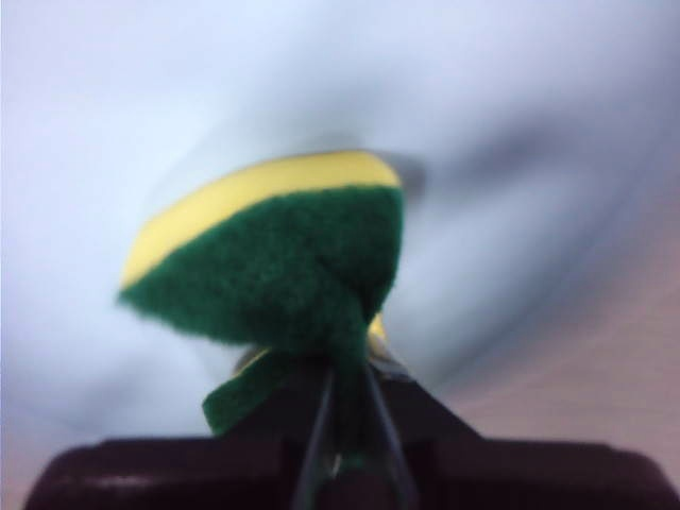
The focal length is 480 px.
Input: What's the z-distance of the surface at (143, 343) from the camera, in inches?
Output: Roughly 6.7 inches.
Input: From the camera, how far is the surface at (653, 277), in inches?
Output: Roughly 7.9 inches.
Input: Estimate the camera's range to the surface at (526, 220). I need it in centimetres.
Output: Roughly 17.1 centimetres.
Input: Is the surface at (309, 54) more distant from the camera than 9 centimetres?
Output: Yes.
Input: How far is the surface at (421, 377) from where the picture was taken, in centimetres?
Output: Roughly 19.3 centimetres.
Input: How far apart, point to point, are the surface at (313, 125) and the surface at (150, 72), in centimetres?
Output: Roughly 4.9 centimetres.
